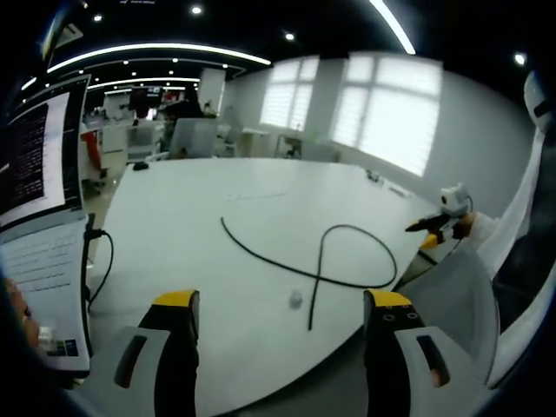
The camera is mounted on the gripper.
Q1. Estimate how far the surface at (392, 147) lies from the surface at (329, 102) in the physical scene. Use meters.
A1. 1.37 metres

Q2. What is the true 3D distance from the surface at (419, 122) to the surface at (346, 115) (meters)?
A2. 1.21 metres

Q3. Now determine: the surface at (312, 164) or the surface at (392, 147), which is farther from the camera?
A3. The surface at (392, 147)

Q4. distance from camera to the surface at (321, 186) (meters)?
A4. 1.03 metres

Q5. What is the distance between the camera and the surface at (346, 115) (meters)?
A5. 2.56 metres

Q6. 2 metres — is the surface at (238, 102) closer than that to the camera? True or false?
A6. False

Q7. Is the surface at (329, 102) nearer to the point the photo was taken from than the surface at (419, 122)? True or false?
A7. False

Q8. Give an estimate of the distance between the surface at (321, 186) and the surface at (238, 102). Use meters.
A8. 5.28 metres

